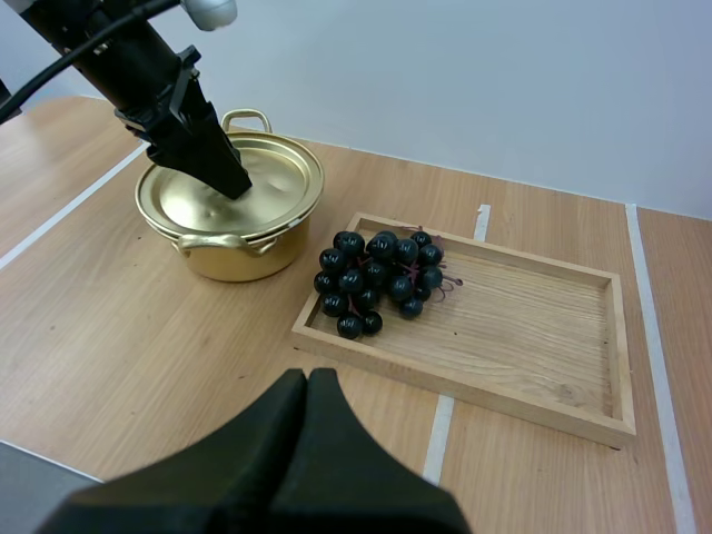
- From where the camera sits, does the spot at pixel (49, 28) lie nearer than the wooden tray located at (523, 335)? Return a boolean.
- true
- Need the closer of the spot at pixel (31, 409) and the spot at pixel (234, 481) to the camera.
- The spot at pixel (234, 481) is closer.
- What's the depth of the spot at pixel (198, 417) in this frame?
- Estimated at 324 mm.
- Distance of the spot at pixel (198, 417) relative to the wooden tray located at (523, 335)?
- Straight line: 272 mm.
- Need depth of the spot at pixel (651, 445) from the camera.
- About 316 mm from the camera.
- Quick one: depth of the spot at pixel (443, 426)?
- It's roughly 323 mm from the lens.
- Tell me how far into the scene the spot at pixel (332, 286) sits, measured from the camera.
- It's about 350 mm away.
- Estimate the real-world distance between the spot at pixel (49, 28) and the spot at pixel (651, 445).
- They're about 479 mm apart.
